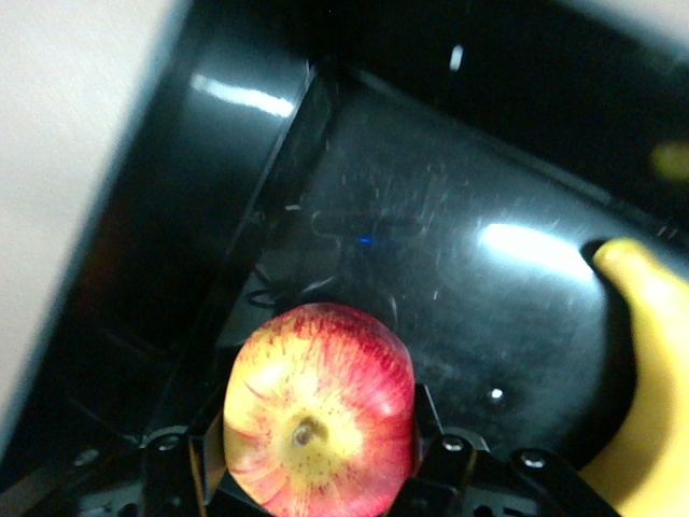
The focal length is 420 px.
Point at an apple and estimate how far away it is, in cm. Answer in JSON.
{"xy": [319, 414], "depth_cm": 13.0}
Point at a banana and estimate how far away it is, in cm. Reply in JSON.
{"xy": [640, 473], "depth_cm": 17.3}
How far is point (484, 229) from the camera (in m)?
0.196
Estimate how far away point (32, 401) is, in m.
0.120
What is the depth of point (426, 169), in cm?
19.5
